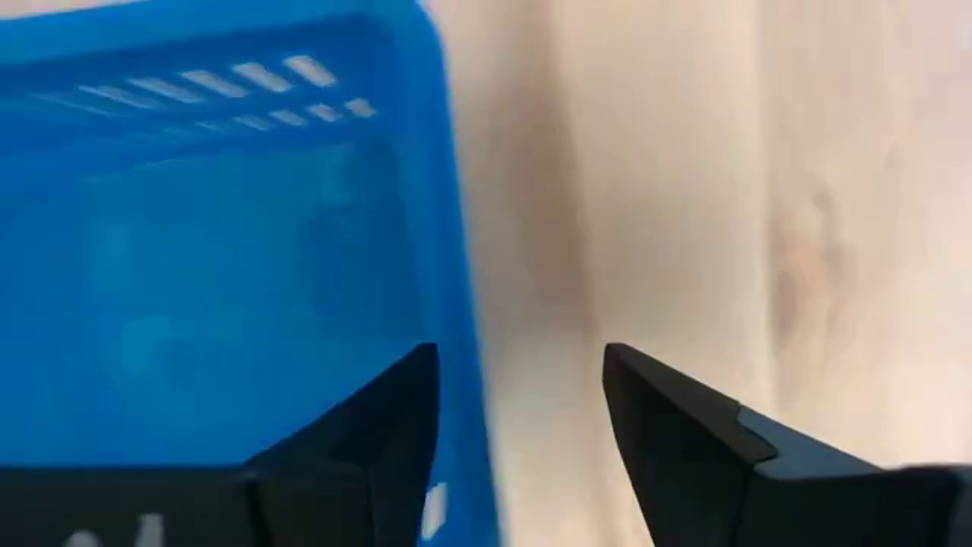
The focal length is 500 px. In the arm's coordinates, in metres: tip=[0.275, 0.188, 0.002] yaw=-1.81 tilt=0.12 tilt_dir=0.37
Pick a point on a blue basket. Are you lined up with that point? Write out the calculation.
Blue basket: pixel (234, 245)
Spot straight below the gripper: (530, 338)
Gap right in the picture ≈ -0.072 m
Gap up in the picture ≈ 0.022 m
Picture right, in the arm's axes = (cos(yaw), sin(yaw)) = (cos(-1.81), sin(-1.81)) = (-0.237, -0.972)
Picture up, in the arm's axes = (-sin(yaw), cos(yaw)) = (0.972, -0.237)
Move = gap right × picture right + gap up × picture up = -0.072 × (-0.237, -0.972) + 0.022 × (0.972, -0.237) = (0.038, 0.065) m
Target = tip + move = (0.275, 0.188) + (0.038, 0.065) = (0.313, 0.253) m
Length of the move = √(0.038² + 0.065²) = 0.075 m
Lined up (within 0.02 m)? 0.075 ≥ 0.02, so no
